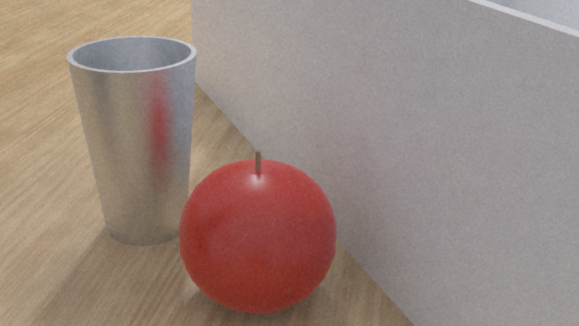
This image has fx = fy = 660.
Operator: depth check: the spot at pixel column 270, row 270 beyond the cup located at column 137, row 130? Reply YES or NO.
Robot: NO
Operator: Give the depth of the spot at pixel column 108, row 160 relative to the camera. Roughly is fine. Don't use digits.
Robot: Thirty-eight centimetres
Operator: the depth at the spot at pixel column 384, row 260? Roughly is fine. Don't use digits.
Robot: Thirty-six centimetres
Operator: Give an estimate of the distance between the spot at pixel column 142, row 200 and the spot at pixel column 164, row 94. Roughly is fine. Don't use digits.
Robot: Seven centimetres
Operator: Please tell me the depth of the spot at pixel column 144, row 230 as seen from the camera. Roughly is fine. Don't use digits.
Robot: Forty centimetres
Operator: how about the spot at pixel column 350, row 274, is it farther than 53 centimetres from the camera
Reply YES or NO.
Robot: NO
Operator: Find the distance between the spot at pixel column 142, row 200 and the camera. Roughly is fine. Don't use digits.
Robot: Thirty-nine centimetres
